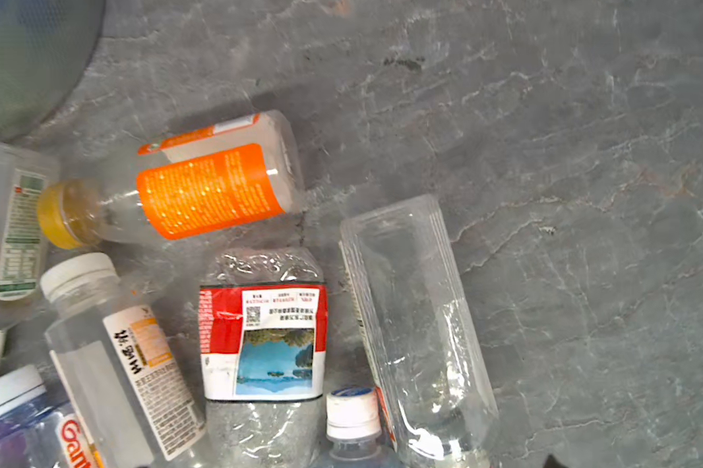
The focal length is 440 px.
**Compared to 10 cm, is the red-and-white label seen at 264,325 wider?**
no

**From where this photo was taken, how far away is the red-and-white label seen at 264,325? Tell me briefly.**
About 26.3 cm from the camera.

